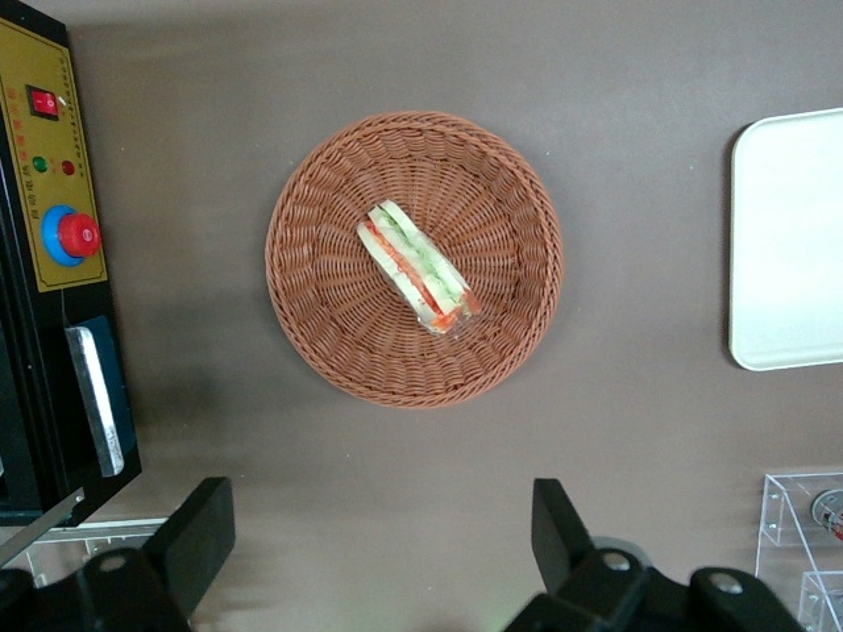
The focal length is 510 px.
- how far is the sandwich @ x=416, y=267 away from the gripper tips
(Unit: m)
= 0.314
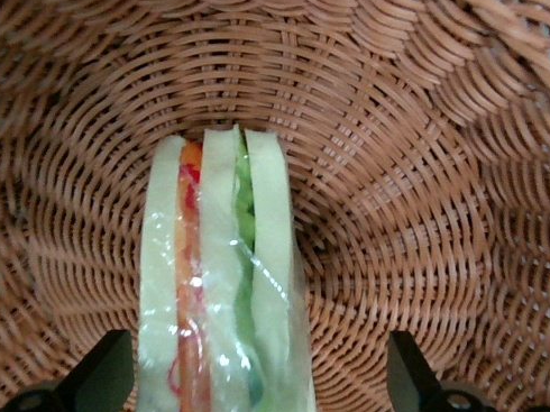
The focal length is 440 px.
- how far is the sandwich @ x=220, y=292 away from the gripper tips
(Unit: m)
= 0.039
